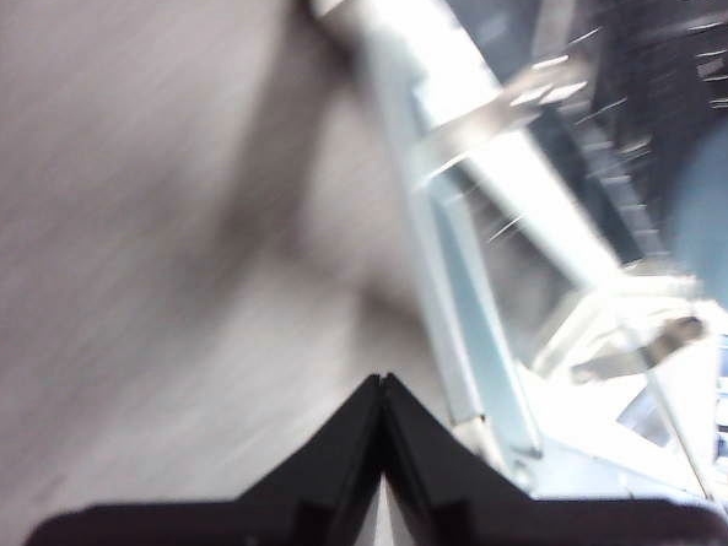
Q1. What depth does the camera see the spot at pixel (x=605, y=524) at?
A1. 5.3 cm

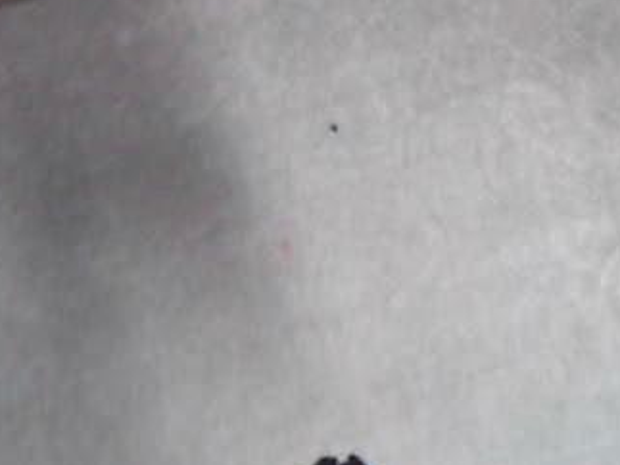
Q2. What depth does the camera see the spot at pixel (x=471, y=89) at?
A2. 34.3 cm

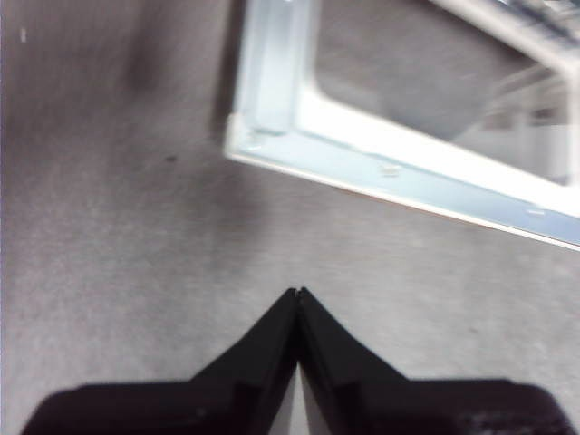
Q3. What depth does the camera see the spot at pixel (x=216, y=53) at?
A3. 22.0 cm

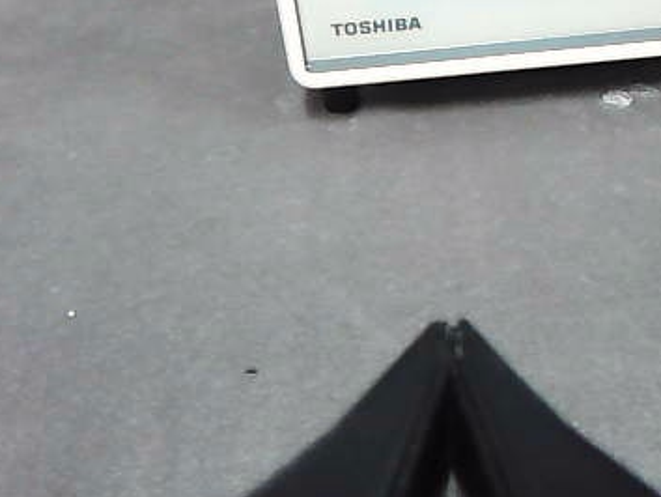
Q4. What depth does the camera see the spot at pixel (x=195, y=49) at?
A4. 51.5 cm

